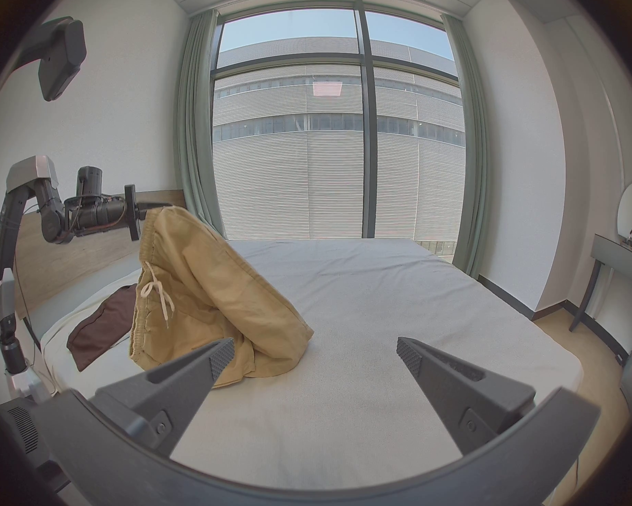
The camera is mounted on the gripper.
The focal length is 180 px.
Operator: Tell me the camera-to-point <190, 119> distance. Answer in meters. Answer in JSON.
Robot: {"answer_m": 1.06}
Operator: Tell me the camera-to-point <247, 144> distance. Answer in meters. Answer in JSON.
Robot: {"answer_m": 1.34}
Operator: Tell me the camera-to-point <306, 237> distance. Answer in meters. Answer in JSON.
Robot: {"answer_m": 1.61}
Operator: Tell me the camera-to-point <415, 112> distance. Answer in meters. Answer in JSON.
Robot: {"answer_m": 1.18}
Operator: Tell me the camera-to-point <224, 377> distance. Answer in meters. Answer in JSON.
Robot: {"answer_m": 0.31}
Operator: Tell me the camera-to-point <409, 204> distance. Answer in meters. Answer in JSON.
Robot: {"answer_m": 1.42}
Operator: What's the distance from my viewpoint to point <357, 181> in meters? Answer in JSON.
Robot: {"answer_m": 1.47}
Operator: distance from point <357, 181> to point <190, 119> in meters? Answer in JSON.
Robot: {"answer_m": 1.55}
